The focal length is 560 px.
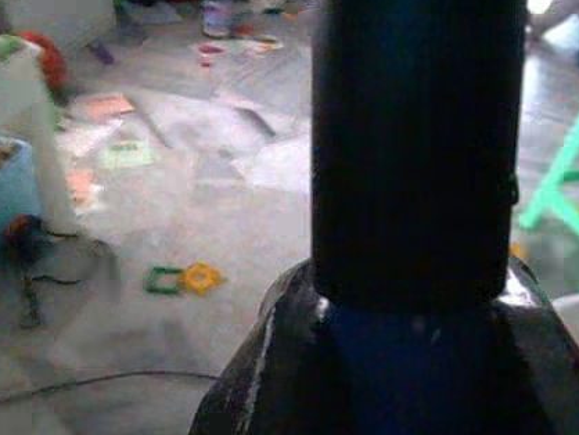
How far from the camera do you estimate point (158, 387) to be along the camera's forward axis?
0.965 m

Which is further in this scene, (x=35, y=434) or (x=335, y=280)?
(x=35, y=434)

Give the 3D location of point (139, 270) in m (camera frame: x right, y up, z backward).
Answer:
(-0.306, -0.111, -1.189)

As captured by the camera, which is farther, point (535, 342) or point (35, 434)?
point (35, 434)

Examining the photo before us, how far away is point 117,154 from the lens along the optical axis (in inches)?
60.27

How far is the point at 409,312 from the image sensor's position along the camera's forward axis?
0.061 metres

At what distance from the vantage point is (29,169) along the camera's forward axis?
1.236 metres

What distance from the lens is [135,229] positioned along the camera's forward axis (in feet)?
4.242

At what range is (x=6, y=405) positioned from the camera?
0.938 metres

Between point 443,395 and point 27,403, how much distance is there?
40.24 inches

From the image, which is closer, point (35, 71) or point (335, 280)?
point (335, 280)

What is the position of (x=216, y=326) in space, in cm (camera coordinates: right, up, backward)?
(-13.6, -20.7, -107.7)

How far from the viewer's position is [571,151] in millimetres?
1207

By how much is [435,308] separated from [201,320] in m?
1.058

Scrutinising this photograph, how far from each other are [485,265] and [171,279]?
114.9 cm

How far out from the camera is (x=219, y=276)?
1184mm

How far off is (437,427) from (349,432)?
10 mm

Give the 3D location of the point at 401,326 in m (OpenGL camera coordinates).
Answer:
(0.012, -0.012, -0.061)

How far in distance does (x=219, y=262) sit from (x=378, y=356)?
1.169 metres

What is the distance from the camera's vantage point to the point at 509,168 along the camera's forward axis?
0.209 feet
